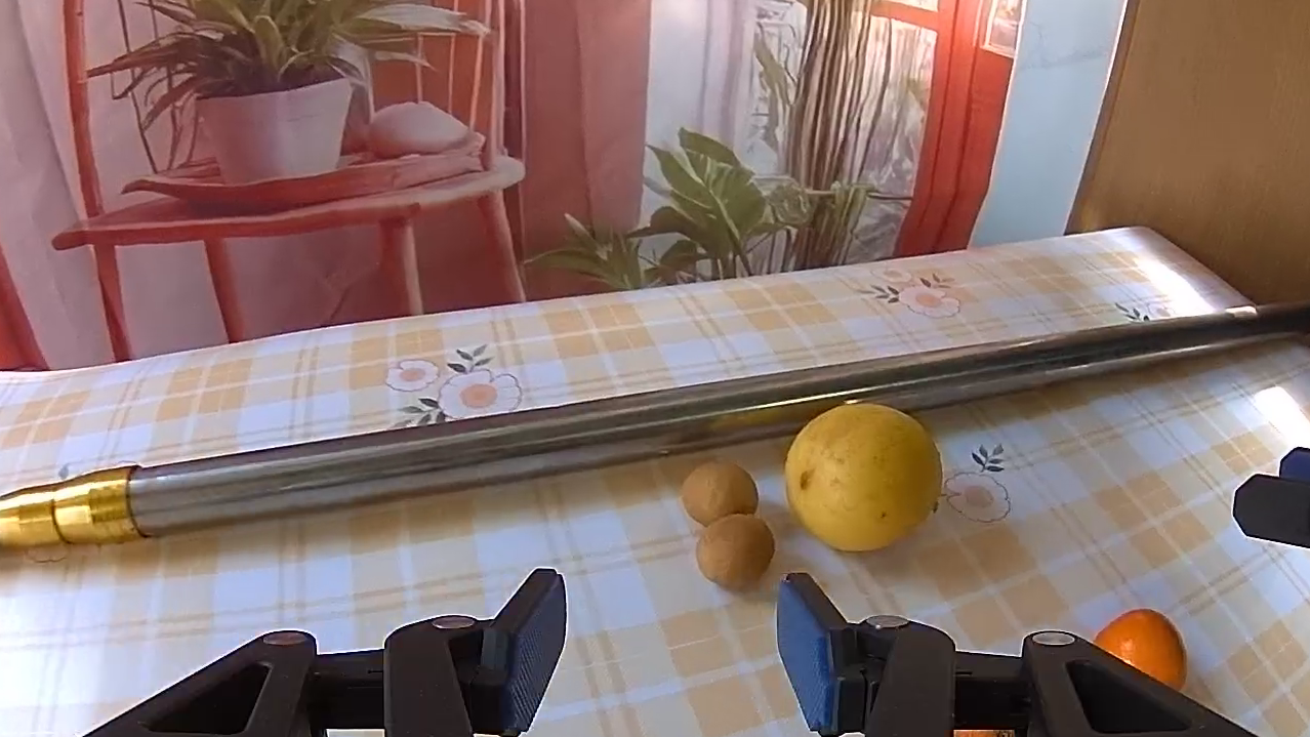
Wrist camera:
- How much distance separates the camera from the metal pole at 490,450?
- 11.6 in
- Give the 3D distance separating the metal pole at 490,450 and the large yellow citrus at 861,469.
- 5.5 in
- Checking: how far is the small brown round fruit at 735,547 from my camera right now?
- 10.4 in
- Can I get the width of the large yellow citrus at 861,469?
- 2.3 in
- To grasp the small brown round fruit at 735,547, what opening width is needed?
- 1.1 in
- Report the point-to-point distance between the small brown round fruit at 735,547 and the orange at 1145,641.
- 6.0 in
